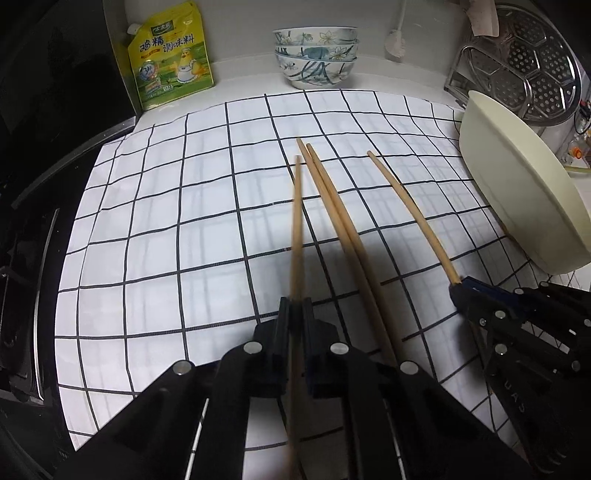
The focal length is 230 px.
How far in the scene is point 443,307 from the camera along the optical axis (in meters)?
0.128

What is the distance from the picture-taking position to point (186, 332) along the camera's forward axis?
0.386 ft

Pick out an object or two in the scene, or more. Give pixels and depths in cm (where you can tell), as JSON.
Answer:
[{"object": "black stove", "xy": [40, 184]}, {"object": "checked cloth", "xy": [166, 221], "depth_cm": 15.4}, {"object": "metal steamer rack", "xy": [532, 66]}, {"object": "yellow-green seasoning pouch", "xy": [171, 55]}]

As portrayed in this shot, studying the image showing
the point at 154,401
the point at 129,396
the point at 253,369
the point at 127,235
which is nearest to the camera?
the point at 154,401

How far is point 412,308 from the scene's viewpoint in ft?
0.422

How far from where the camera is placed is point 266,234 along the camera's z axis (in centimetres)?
15.1

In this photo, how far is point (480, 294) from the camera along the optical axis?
0.106 meters

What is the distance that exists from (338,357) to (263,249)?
90mm

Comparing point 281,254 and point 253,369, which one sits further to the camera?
point 281,254

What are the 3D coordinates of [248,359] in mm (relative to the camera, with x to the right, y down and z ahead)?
(-16, 38, 70)

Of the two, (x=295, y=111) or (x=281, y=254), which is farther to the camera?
(x=295, y=111)

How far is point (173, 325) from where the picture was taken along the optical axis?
119 mm

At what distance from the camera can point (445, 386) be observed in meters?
0.102

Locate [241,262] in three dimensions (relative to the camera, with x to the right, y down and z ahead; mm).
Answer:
(-34, 10, 141)

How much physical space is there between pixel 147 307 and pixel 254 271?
0.077 meters

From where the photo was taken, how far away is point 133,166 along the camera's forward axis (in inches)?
7.10

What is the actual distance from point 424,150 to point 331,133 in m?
0.111

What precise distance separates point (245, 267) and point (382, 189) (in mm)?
126
